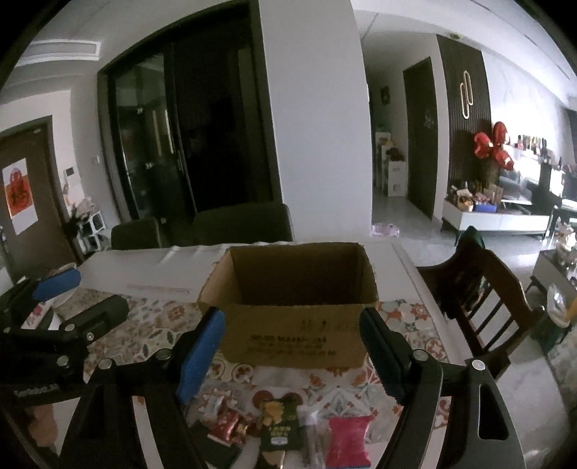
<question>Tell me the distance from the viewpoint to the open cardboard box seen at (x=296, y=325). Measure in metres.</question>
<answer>It's about 0.261 metres away.</answer>
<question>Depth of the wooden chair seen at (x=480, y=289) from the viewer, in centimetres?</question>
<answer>Somewhere near 47.0 centimetres.</answer>
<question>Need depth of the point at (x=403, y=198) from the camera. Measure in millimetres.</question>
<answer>About 3206 millimetres from the camera.</answer>
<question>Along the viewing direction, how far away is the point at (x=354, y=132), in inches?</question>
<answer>Its depth is about 46.6 inches.</answer>
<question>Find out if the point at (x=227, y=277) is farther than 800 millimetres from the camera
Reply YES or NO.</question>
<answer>NO</answer>
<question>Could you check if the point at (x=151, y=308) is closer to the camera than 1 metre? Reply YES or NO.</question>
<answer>YES</answer>
